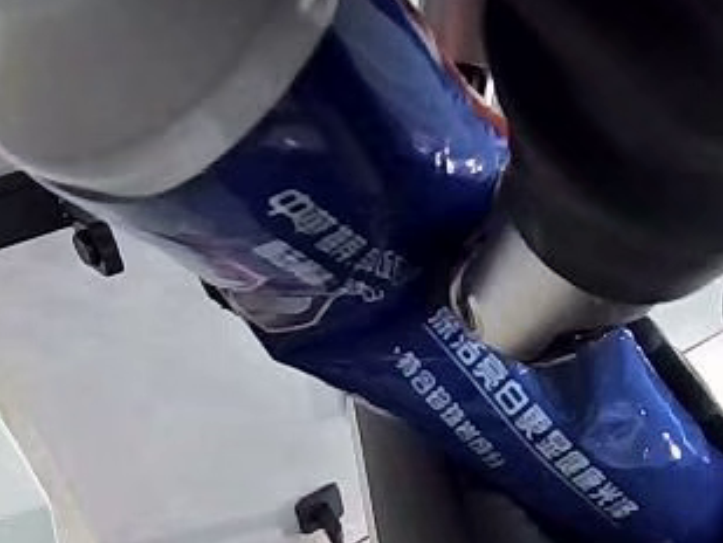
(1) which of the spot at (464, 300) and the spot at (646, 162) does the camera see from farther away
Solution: the spot at (464, 300)
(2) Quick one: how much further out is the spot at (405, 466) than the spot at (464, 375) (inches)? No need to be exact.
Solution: about 1 inch
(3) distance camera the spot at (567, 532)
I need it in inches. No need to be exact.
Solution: about 5 inches
